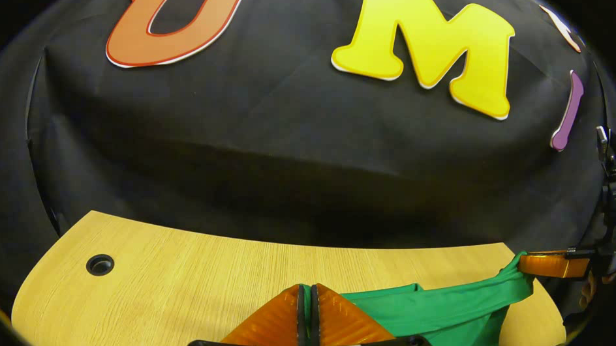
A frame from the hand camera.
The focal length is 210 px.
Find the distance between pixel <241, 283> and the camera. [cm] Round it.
Roughly 24 centimeters.
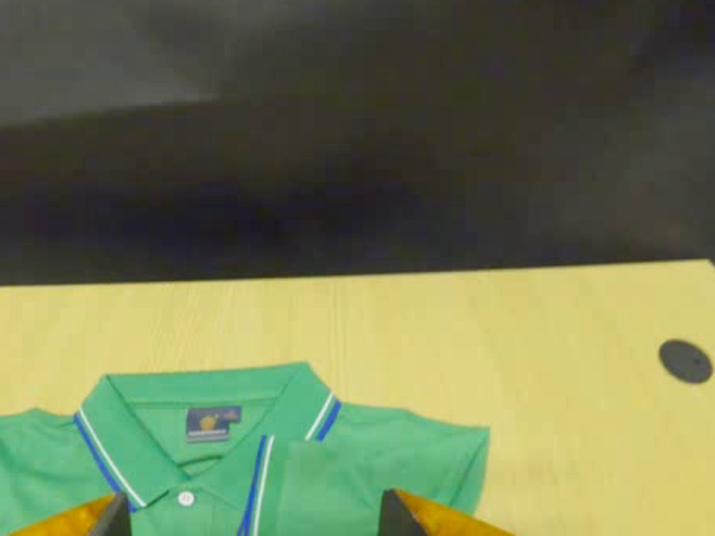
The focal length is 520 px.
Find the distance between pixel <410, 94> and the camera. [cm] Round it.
Roughly 37 centimeters.
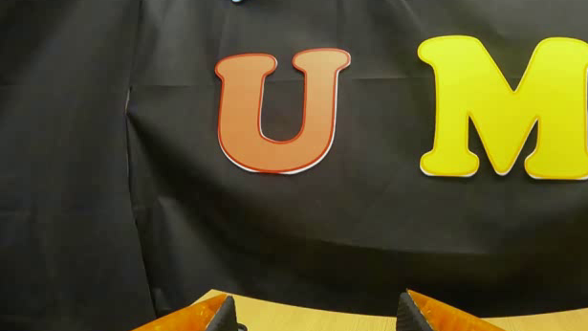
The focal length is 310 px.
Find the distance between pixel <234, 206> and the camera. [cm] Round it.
Roughly 59 centimeters.
